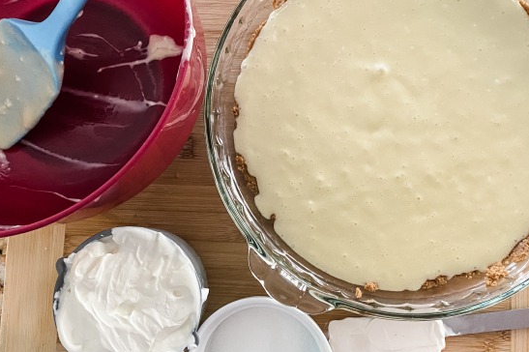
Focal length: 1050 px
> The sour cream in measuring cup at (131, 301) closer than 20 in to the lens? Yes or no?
No.
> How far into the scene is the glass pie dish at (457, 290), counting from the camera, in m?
It's about 0.626 m away.
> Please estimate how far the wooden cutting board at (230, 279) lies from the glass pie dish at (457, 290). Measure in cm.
Close to 14.1 cm.
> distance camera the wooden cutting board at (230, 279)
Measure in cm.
Its depth is about 66.2 cm.
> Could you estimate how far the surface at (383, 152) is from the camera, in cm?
About 61.1 cm from the camera.
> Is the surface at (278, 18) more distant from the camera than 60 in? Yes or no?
No.
